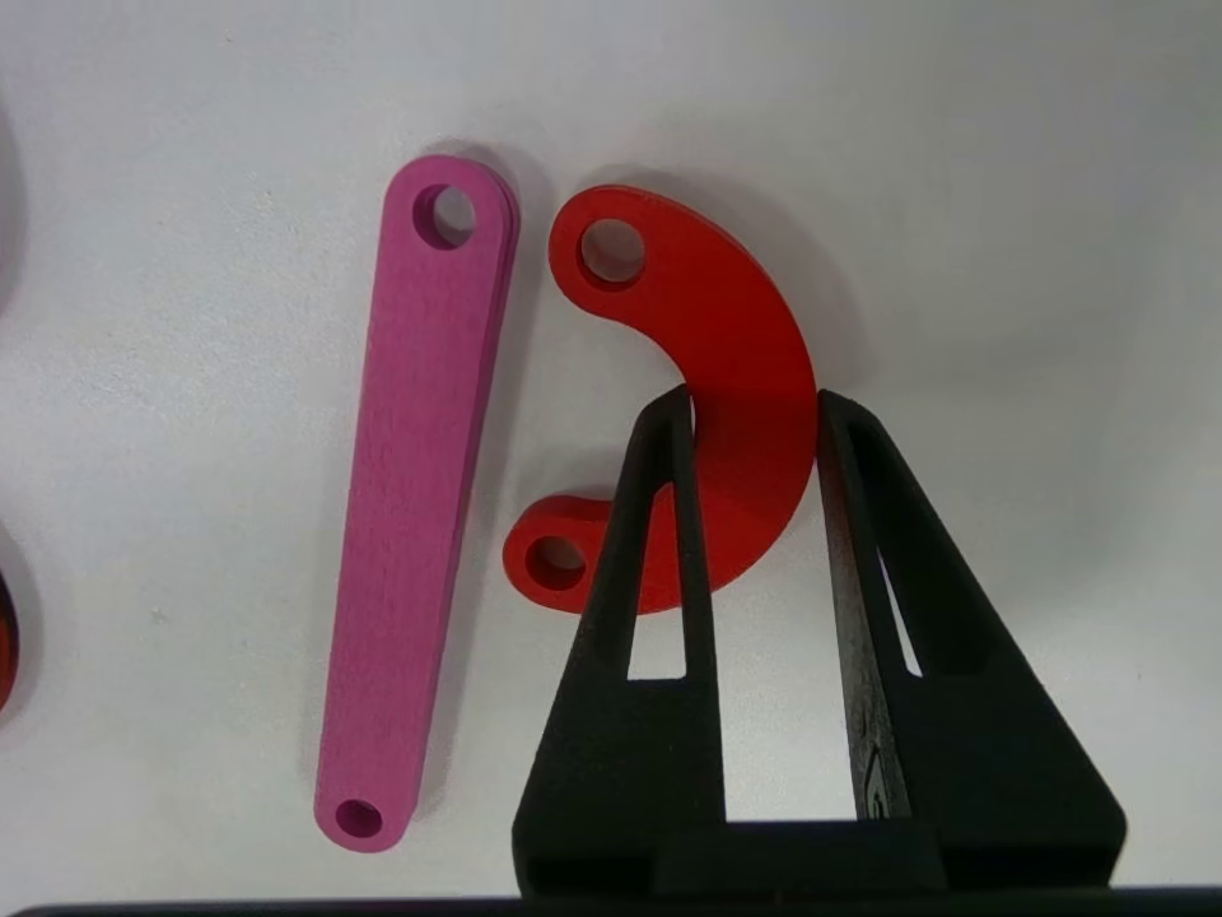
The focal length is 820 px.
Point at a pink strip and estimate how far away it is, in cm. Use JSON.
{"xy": [443, 282], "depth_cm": 12.1}
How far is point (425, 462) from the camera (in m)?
0.131
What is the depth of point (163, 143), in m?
0.124
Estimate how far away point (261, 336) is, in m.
0.133
